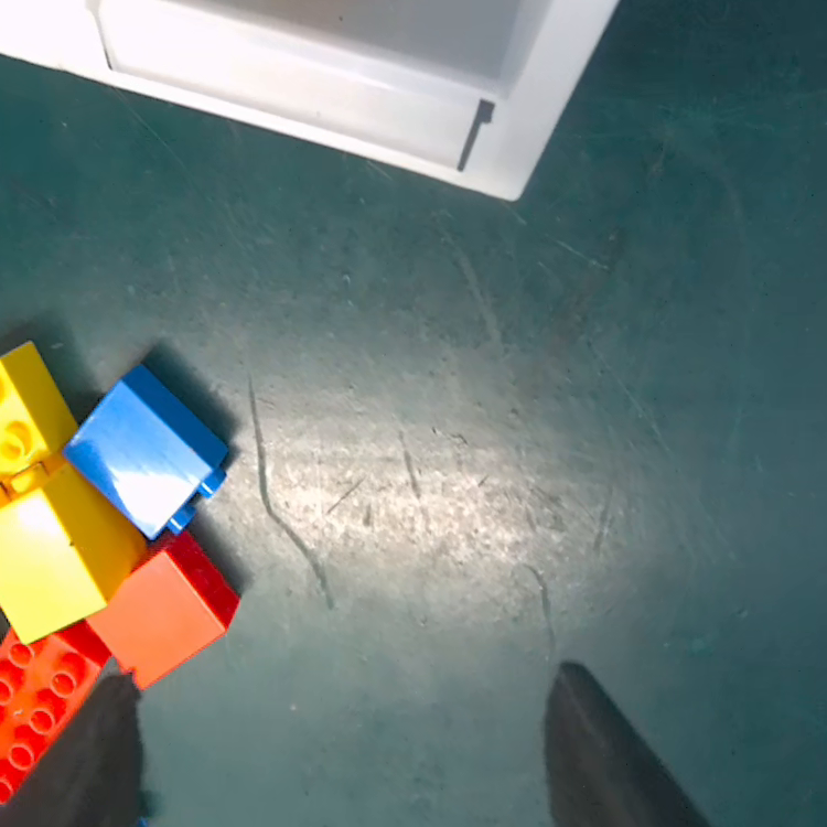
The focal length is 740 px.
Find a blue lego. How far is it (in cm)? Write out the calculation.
Position in the image: (141, 447)
Edges: (97, 406), (196, 499)
Apparent size = sqrt((196 - 97)^2 + (499 - 406)^2) = 136 px
Physical size: about 4.0 cm
Distance from the camera = focal length * physical size / apparent size = 740 * 4.0 / 136 = 21.8 cm
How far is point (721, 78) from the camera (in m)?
0.197
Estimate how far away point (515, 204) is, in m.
0.210
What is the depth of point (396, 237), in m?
0.217
